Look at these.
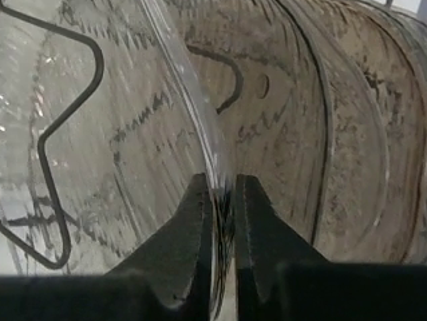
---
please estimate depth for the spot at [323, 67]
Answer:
About 0.178 m.
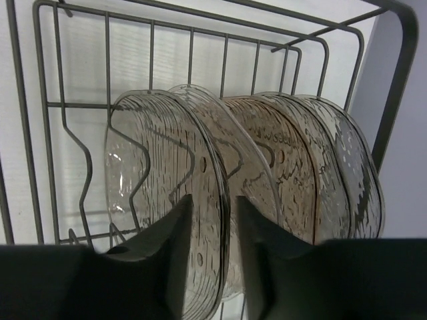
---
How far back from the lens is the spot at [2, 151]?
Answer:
About 0.192 m.
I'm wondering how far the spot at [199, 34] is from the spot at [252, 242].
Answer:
About 0.197 m.
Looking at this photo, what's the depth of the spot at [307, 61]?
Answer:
About 0.278 m.
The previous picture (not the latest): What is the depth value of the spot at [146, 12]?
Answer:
About 0.166 m.
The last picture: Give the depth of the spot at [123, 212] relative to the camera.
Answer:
About 0.235 m.
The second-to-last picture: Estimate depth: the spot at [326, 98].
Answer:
About 0.177 m.
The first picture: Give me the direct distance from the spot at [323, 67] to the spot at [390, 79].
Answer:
About 0.039 m.
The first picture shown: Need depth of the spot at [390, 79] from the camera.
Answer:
About 0.202 m.
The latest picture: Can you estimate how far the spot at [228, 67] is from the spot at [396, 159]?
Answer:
About 0.240 m.
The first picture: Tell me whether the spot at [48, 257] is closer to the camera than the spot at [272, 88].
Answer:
No.
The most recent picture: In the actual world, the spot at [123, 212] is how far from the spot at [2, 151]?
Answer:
About 0.101 m.
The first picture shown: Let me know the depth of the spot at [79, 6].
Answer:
About 0.199 m.
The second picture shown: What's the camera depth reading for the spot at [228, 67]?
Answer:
About 0.244 m.
